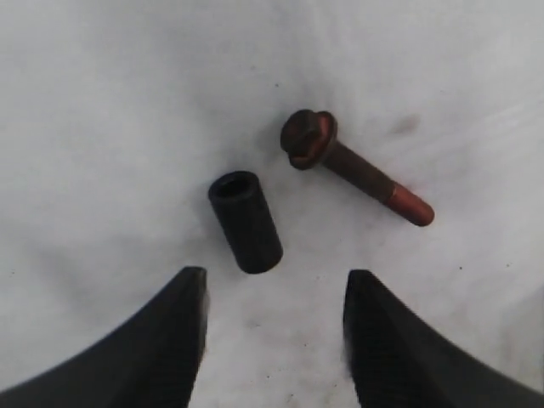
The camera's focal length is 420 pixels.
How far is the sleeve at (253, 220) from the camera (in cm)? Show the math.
True size ≈ 1.7 cm
Endpoints: (223, 231), (271, 214)
Apparent size = √((271 − 223)² + (231 − 214)²) = 51 px
Depth = focal length × true size / apparent size = 420 × 1.7 / 51 = 14.0 cm
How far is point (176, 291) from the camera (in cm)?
9.9
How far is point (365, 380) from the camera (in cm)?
10.9
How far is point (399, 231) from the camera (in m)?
0.18
